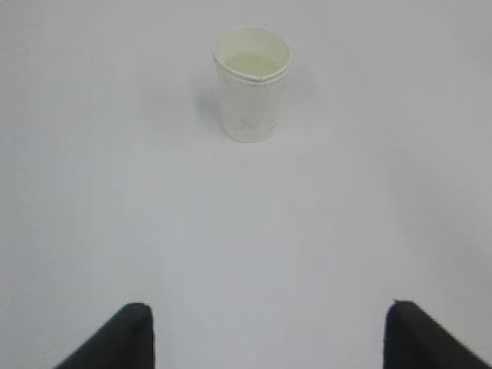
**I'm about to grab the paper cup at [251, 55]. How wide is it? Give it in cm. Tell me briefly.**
Width-wise, the paper cup at [251, 55] comes in at 5.7 cm.

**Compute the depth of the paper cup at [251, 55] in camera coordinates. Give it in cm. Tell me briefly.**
The paper cup at [251, 55] is at a depth of 51.9 cm.

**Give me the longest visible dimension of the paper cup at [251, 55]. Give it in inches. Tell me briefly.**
The maximum extent of the paper cup at [251, 55] is roughly 4.1 in.

